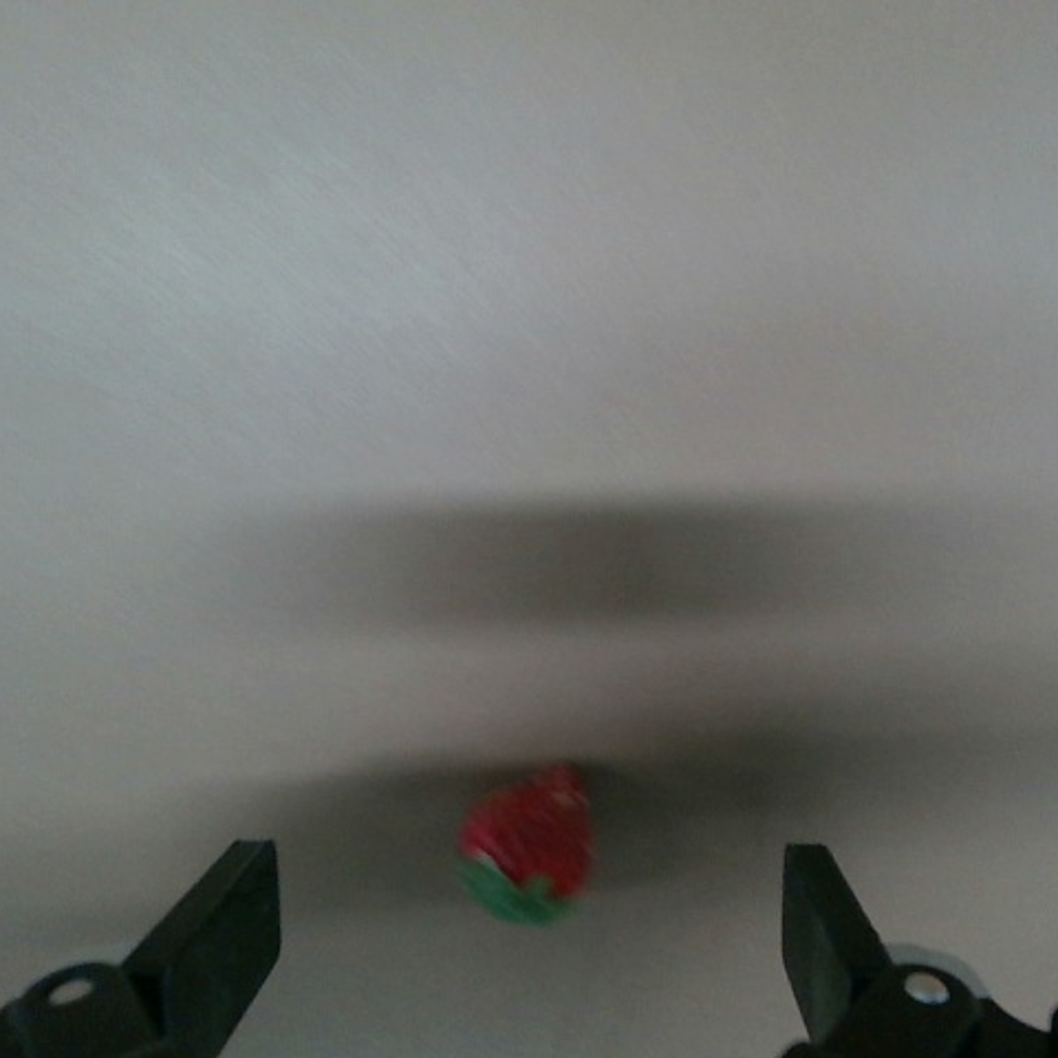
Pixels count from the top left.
Estimate the small red strawberry's real width, not how big it looks in the image.
1.2 inches

